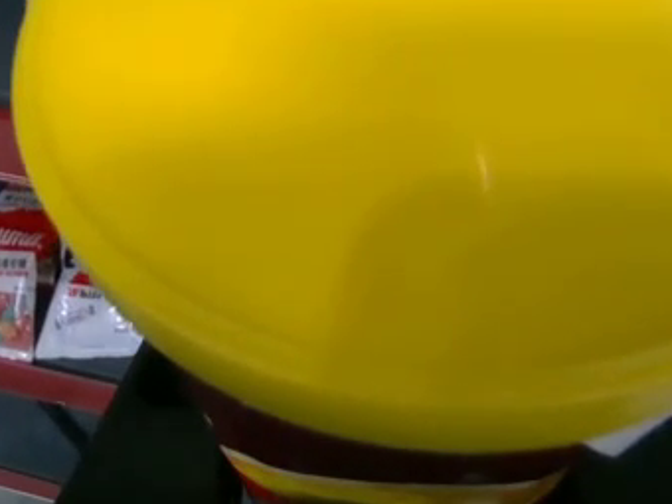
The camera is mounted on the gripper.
Operator: How far away does point (42, 386) sit from the point where this was shot in millimetres? Just the number.
Robot: 700
Operator: How far away does point (64, 356) sit from the point where this was shot in millimetres? Just the number.
Robot: 687
Operator: How far away does point (10, 356) sit from the point where this was shot in millimetres? Just the number.
Robot: 690
Operator: How far away does point (36, 469) sit from the point where this was shot in millimetres? Just the number.
Robot: 1028
Operator: How far away does point (8, 495) sit from the point where this was shot in millimetres? Just the number.
Robot: 1053
Operator: How far away does point (8, 338) sit from the point where this was shot in millimetres? Just the number.
Robot: 692
Operator: i need the depth for point (14, 439)
[millimetres] Just the number.
Robot: 1046
Operator: In three-dimensional space, how far apart are point (42, 386) and point (64, 356) in millimetres? Just the number.
Robot: 47
